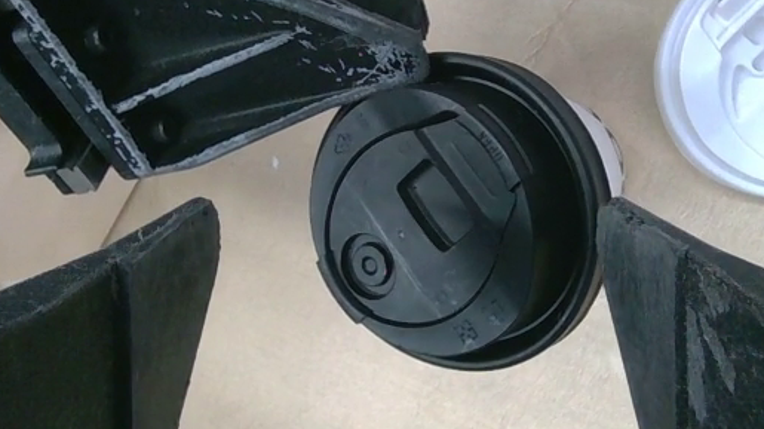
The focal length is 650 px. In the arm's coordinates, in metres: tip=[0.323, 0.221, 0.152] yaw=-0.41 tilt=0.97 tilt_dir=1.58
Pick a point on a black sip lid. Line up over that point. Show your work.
Black sip lid: pixel (460, 193)
Going straight down, the gripper lands at: (435, 204)
Offset right in the picture: about 0.007 m
Offset up in the picture: about 0.003 m
Picture right, in the arm's axes = (cos(yaw), sin(yaw)) = (cos(-0.41), sin(-0.41)) = (0.917, -0.399)
Picture up, in the arm's axes = (-sin(yaw), cos(yaw)) = (0.399, 0.917)
Move = offset right * picture right + offset up * picture up = 0.007 * (0.917, -0.399) + 0.003 * (0.399, 0.917) = (0.008, 0.000) m
New position = tip + move = (0.323, 0.221) + (0.008, 0.000) = (0.331, 0.221) m
Distance to move = sqrt(0.008^2 + 0.000^2) = 0.008 m
Already lined up (within 0.02 m)? 0.008 < 0.02, so yes
